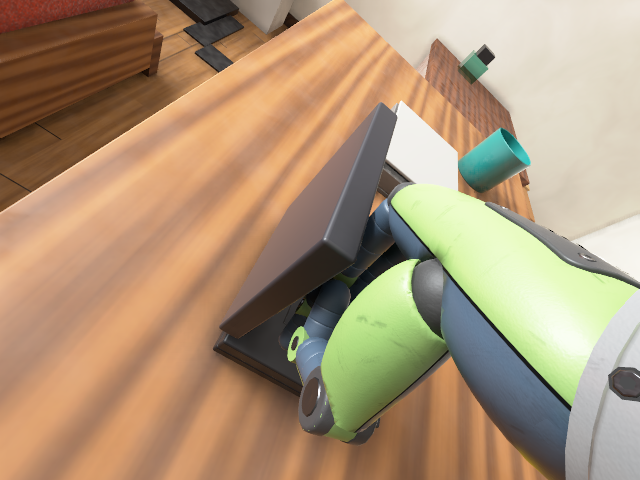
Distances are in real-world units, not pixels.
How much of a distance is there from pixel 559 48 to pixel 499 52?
0.335 metres

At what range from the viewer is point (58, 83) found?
916 mm

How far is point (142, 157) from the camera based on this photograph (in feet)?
0.860

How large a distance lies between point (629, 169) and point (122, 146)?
3.209 meters

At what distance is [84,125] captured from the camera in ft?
3.485

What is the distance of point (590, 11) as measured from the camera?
5.744 ft

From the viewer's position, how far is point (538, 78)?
203.8cm

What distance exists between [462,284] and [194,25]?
207.1 cm

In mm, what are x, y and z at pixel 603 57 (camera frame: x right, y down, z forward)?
(1750, -1127, 1871)

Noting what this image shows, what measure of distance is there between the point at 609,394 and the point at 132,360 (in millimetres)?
227

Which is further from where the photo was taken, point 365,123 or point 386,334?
point 365,123

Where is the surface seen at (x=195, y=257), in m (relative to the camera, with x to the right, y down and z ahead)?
(-0.101, 0.014, 0.247)

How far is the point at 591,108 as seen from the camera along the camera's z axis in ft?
6.779

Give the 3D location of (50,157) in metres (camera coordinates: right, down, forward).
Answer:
(-0.849, -0.260, 0.955)

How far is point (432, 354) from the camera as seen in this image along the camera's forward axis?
7.8 cm

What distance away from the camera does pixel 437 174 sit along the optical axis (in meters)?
0.471

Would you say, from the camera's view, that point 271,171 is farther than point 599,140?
No

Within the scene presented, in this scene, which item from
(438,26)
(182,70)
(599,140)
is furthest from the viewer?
(599,140)

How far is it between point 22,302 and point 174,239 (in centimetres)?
9.5

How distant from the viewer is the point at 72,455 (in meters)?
0.161

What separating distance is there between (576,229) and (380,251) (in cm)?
342.5

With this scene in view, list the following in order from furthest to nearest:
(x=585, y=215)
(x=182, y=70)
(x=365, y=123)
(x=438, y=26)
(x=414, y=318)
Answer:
1. (x=585, y=215)
2. (x=438, y=26)
3. (x=182, y=70)
4. (x=365, y=123)
5. (x=414, y=318)

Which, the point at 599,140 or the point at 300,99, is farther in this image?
the point at 599,140
